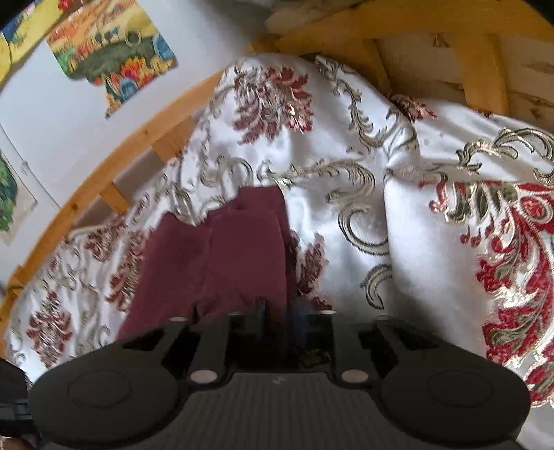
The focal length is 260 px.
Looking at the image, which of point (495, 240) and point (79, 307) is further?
point (79, 307)

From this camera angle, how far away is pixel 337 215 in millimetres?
205

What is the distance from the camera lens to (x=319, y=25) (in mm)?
297

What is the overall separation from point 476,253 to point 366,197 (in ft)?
0.418

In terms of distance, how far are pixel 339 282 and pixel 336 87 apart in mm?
308

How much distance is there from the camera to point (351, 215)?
0.193 m

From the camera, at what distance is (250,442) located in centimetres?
3.6

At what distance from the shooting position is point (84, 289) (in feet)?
1.536

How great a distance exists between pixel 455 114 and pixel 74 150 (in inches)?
32.16

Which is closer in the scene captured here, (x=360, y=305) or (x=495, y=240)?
(x=495, y=240)

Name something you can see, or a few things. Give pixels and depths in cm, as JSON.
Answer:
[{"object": "frame rail", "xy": [114, 163], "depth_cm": 51.1}]

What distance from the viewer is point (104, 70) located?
429 millimetres

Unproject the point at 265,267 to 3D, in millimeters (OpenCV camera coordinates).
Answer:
(-10, 18, 175)

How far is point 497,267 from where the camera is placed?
0.084 metres

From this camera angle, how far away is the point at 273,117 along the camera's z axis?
0.343 m

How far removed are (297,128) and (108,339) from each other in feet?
1.465

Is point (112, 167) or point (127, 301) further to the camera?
point (112, 167)

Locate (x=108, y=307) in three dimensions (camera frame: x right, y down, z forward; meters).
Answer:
(-0.313, 0.122, 0.381)
